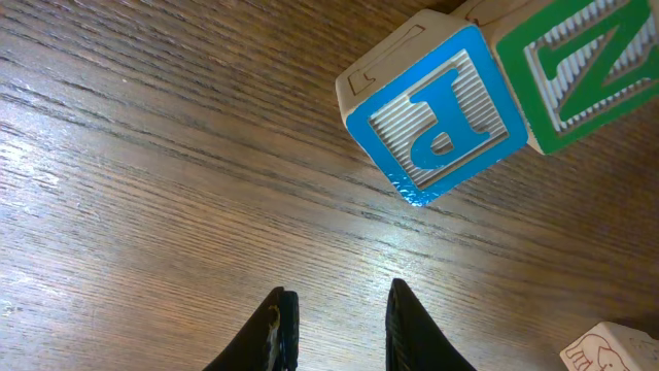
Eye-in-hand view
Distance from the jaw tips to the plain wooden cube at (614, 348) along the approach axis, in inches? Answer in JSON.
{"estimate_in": 1.2}

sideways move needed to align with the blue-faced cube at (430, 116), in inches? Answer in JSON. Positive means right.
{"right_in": 0.8}

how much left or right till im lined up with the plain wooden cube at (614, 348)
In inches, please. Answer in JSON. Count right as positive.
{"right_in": 5.0}

